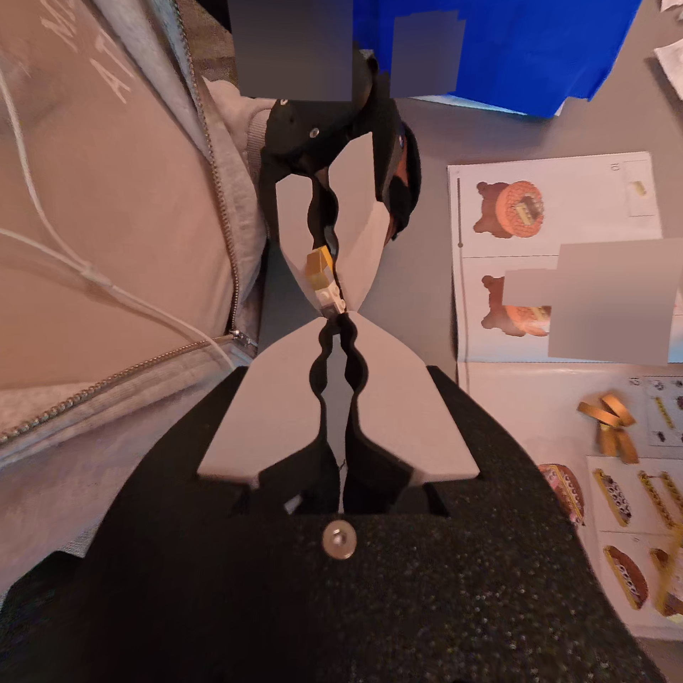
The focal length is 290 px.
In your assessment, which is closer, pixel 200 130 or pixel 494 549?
pixel 494 549

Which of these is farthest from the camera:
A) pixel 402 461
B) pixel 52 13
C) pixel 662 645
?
pixel 662 645

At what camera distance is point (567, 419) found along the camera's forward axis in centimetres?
23.5

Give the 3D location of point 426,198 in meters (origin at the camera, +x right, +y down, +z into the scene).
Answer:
(0.084, -0.141, 0.284)

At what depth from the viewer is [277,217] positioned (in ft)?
0.563

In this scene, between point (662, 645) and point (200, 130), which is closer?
point (200, 130)

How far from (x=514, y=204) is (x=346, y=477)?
295 mm

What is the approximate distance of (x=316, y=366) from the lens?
9.6cm

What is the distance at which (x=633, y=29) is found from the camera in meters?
0.284

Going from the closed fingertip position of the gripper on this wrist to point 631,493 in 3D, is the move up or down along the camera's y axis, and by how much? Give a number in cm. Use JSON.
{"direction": "down", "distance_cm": 12.7}

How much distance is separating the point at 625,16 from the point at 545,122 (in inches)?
3.60

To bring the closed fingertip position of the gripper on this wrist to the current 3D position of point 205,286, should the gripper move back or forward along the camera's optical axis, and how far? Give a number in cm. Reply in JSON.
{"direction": "forward", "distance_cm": 6.0}

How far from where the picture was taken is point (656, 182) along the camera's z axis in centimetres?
25.8

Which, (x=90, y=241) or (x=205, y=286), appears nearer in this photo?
(x=90, y=241)

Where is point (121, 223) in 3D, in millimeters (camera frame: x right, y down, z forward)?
(-115, -62, 150)

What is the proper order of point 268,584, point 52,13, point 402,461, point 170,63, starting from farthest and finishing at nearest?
1. point 170,63
2. point 52,13
3. point 402,461
4. point 268,584

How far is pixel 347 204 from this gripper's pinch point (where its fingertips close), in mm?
61

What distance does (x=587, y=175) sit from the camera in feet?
0.874

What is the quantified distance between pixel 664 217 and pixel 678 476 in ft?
0.711

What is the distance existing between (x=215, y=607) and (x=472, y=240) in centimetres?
30.0

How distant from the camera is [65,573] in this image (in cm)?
28.0

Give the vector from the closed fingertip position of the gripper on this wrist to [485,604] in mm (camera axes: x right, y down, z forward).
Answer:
(23, 49, -101)

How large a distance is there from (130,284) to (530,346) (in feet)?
0.952

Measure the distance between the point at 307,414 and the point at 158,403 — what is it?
0.138 meters

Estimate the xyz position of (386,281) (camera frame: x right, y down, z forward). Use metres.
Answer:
(0.043, -0.057, 0.274)

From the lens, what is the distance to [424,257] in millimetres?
273

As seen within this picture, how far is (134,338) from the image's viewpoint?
0.156 metres
